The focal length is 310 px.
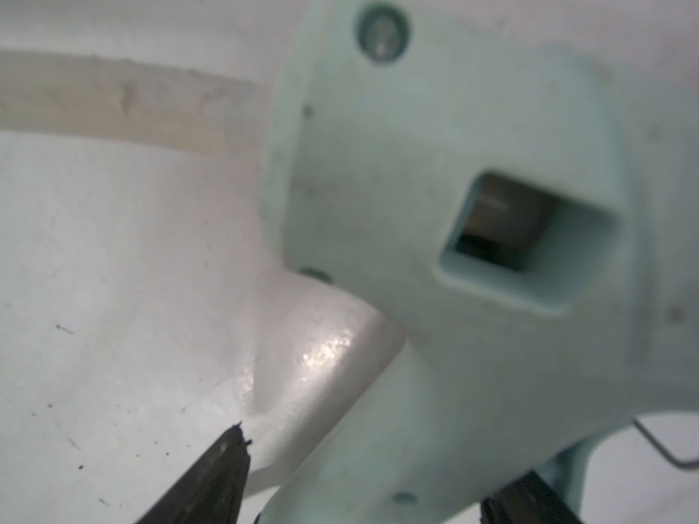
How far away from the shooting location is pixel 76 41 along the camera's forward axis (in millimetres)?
66

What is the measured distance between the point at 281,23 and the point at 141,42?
1.14 inches

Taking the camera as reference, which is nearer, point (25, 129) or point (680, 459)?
point (25, 129)

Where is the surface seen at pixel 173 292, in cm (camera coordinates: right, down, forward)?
(-4.8, 0.8, 8.7)

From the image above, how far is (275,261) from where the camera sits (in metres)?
0.081

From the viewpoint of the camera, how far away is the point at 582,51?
60 millimetres

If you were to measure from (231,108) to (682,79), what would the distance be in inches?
3.64

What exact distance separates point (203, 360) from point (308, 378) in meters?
0.032

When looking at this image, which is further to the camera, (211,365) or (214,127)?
(211,365)

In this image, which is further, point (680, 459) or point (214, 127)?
point (680, 459)

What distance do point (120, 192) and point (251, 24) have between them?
0.158 feet

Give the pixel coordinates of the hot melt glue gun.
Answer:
(408, 133)

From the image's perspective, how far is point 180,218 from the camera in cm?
7.9

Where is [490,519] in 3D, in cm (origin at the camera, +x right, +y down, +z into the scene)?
(3.9, 6.6, 8.3)

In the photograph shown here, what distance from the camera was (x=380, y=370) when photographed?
9.2cm

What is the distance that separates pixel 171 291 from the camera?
87 millimetres

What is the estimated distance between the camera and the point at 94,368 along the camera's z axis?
10.0 cm

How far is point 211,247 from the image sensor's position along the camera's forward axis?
0.081 m
